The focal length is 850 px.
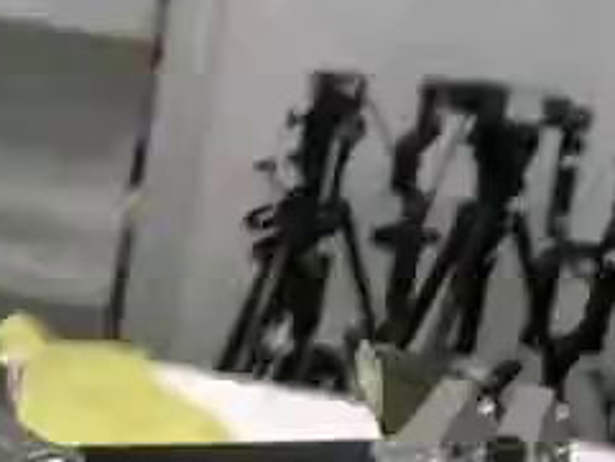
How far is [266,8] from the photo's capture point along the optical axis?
62.73 inches

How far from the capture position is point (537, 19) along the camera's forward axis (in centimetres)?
166.7

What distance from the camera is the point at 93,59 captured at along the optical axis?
1462 mm

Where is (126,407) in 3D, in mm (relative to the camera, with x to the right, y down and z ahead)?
(-94, 90, 430)

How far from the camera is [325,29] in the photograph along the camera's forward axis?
161.1 cm

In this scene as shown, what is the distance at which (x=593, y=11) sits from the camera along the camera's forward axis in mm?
1668

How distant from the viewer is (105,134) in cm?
147.9

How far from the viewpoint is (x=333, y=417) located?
492 mm

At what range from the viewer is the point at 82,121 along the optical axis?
148.0 centimetres

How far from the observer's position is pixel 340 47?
1.62m
